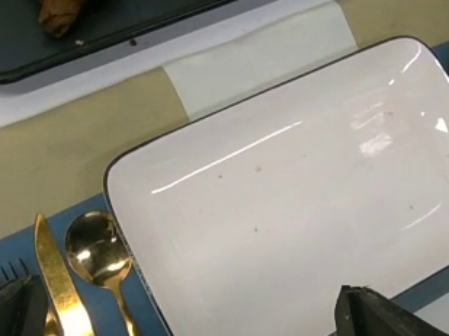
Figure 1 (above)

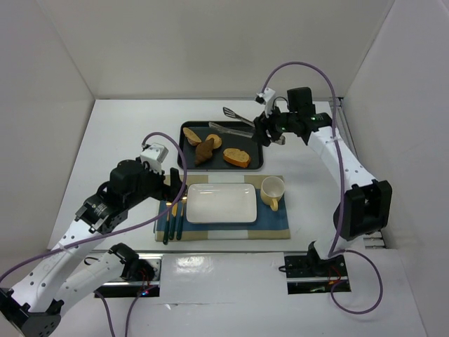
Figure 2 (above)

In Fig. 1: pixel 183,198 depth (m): 0.36
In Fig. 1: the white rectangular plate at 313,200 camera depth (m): 0.38
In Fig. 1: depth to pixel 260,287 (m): 0.35
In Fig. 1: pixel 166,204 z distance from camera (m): 0.35
